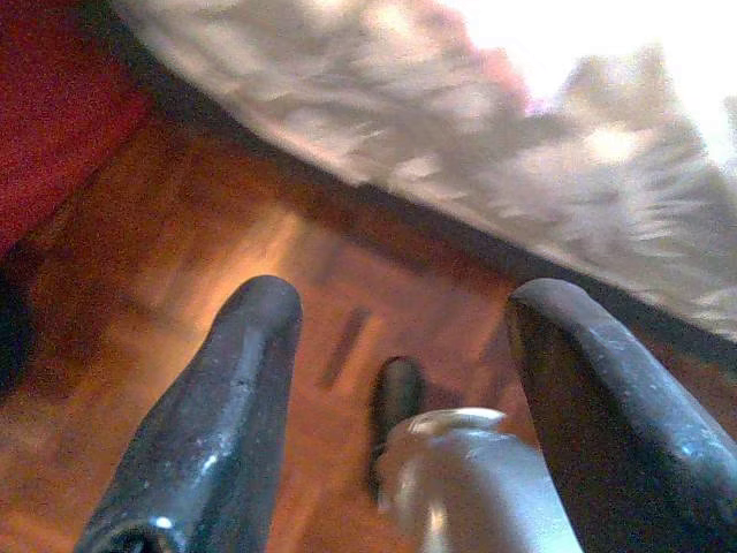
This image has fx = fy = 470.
Compute the depth of the wooden floor @ (174, 254) in camera coordinates. Report lengths in cm. Answer: 67.0 centimeters
The point at (579, 257) nearer to the lens than the point at (658, 150)? (yes/no) Answer: no
How much extra distance from the camera does the point at (363, 265) have compared with the point at (633, 371), in cm? Answer: 60.7 centimeters
How far away from the viewer does the point at (525, 195) sit, in cm? Answer: 36.9 centimeters
Checking: how far is the point at (194, 207) from my camera right now, in cm? Answer: 67.5 centimeters
Distance of the point at (222, 318) from the lens, in cm? Answer: 7.9 centimeters
Estimate the true distance between the wooden floor @ (174, 254) and the point at (579, 257). Report lengths in cm. Answer: 53.5 centimeters
